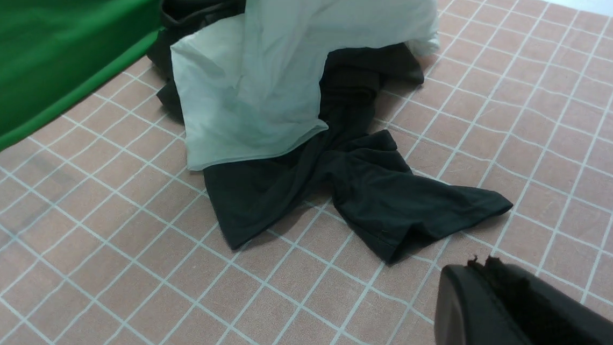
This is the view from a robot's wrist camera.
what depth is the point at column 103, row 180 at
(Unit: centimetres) 52.8
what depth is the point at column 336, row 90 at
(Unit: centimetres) 56.8
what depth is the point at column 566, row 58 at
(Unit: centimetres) 62.1
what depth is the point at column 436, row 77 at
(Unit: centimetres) 61.4
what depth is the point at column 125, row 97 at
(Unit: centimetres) 61.9
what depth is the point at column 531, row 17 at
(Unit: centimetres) 68.3
